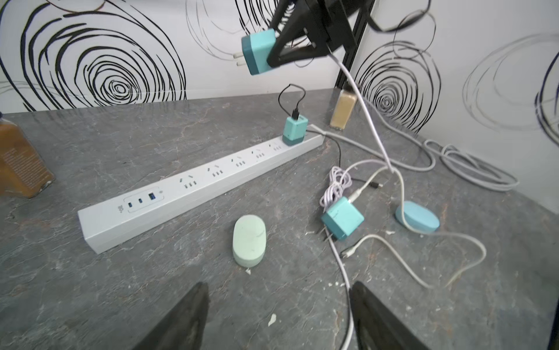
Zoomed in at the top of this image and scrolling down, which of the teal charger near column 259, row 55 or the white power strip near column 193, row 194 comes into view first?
the teal charger
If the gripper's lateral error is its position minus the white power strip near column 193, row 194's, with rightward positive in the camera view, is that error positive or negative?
positive
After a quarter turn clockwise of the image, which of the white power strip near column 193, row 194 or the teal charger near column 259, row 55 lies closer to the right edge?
the teal charger
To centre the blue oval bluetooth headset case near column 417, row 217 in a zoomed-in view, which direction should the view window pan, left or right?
right
